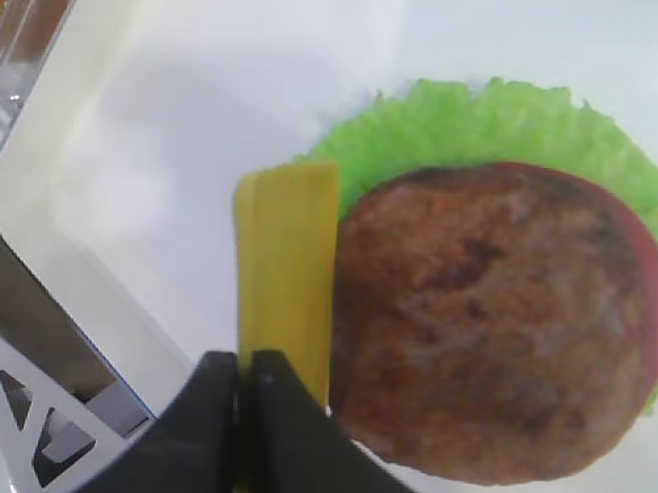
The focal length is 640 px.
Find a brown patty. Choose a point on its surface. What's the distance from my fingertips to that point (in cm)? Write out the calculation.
Where the fingertips would meet: at (242, 398), depth: about 12.2 cm
Brown patty: at (490, 359), depth: about 16.9 cm
Ahead = object depth - fingertip depth = 16.9 - 12.2 = 4.7 cm
Right of the fingertips: about 6.5 cm
Down from the fingertips: about -0.1 cm
Distance = sqrt(ahead^2 + right^2 + down^2) = sqrt(4.7^2 + 6.5^2 + (-0.1)^2) = 8.0 cm
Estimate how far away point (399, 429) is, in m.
0.18
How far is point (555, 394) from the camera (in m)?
0.16
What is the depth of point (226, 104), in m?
0.25
